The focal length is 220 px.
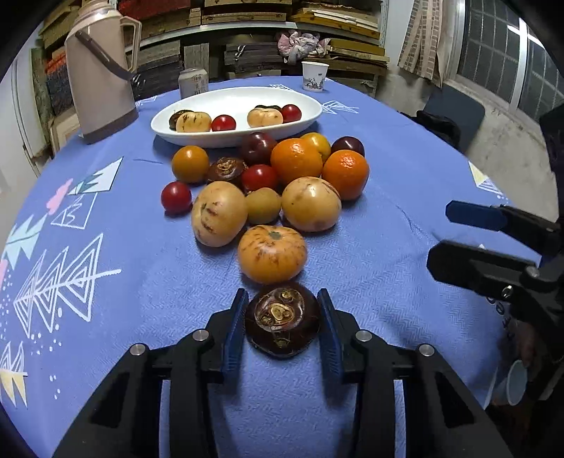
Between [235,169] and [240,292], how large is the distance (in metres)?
0.12

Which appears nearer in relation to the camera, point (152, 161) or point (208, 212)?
point (208, 212)

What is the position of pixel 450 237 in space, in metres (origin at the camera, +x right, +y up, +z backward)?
(0.166, 0.003, -0.168)

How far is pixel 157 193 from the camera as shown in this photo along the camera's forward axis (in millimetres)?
190

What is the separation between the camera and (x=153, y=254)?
145mm

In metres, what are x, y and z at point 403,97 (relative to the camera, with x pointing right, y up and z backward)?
(0.951, 1.126, -1.234)

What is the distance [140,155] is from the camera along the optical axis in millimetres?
244

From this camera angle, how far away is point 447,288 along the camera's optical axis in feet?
0.43

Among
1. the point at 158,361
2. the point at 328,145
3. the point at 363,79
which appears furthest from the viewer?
the point at 363,79

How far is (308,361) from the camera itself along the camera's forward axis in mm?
105

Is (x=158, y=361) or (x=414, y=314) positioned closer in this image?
(x=158, y=361)

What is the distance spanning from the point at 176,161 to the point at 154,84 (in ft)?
4.52

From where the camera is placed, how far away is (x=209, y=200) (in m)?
0.13

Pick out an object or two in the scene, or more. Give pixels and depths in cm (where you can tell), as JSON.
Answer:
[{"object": "white oval dish", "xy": [236, 136], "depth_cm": 20.1}, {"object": "water chestnut", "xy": [283, 321]}, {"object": "blue woven tablecloth", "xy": [370, 282], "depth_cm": 13.8}, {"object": "paper cup", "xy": [314, 76], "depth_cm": 44.3}, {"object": "beige thermos", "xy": [100, 70]}]

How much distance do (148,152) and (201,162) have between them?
14.3 centimetres

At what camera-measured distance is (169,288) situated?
12.9 cm

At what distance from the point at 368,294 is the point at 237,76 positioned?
149.7cm

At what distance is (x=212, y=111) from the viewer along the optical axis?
0.33 m
